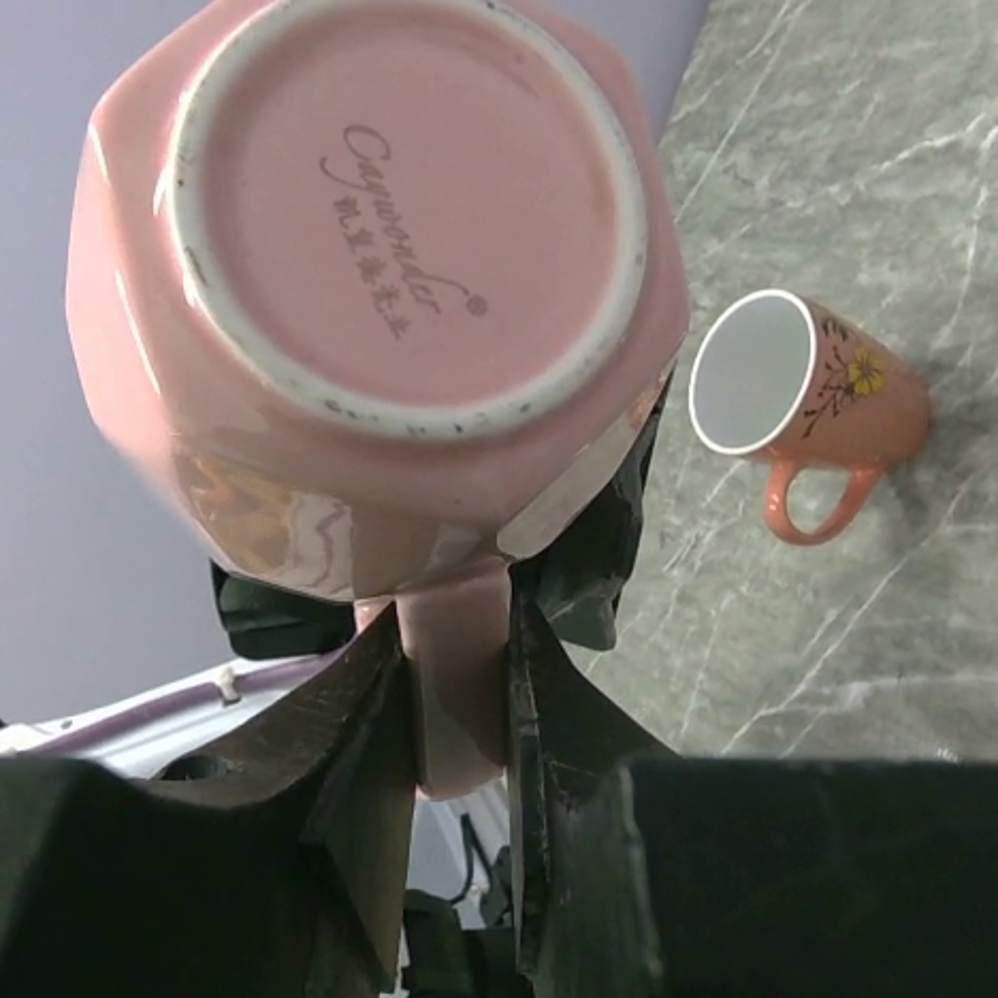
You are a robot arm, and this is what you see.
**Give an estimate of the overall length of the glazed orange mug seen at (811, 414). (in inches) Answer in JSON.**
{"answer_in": 4.6}

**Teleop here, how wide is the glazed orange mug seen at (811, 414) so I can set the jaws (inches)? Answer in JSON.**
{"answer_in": 3.2}

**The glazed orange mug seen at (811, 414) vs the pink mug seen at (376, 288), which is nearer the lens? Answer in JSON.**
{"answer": "pink mug"}

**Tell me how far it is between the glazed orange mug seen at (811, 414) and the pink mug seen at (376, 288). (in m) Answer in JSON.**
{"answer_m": 0.330}

